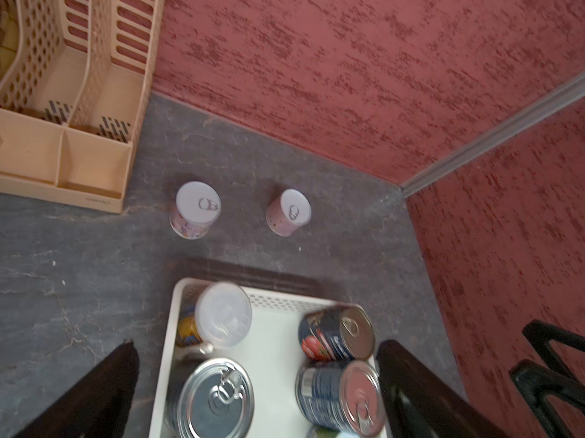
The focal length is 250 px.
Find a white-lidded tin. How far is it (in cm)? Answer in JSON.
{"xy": [196, 209], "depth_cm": 41.6}
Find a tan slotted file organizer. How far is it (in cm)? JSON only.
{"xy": [47, 143], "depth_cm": 35.6}
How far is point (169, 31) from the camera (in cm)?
48.6
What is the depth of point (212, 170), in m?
0.540
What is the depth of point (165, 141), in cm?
51.7
